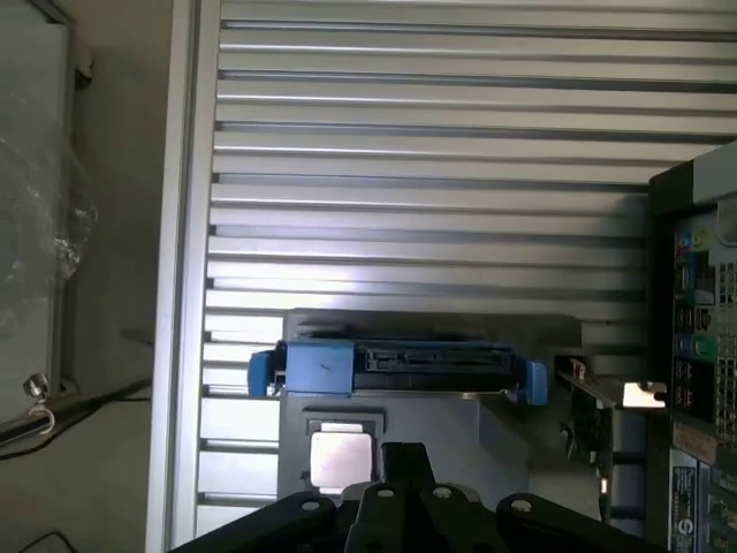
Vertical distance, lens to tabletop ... 0.33 m
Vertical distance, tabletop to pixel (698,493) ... 0.02 m
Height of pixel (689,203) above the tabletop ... 0.05 m
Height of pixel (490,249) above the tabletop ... 0.00 m
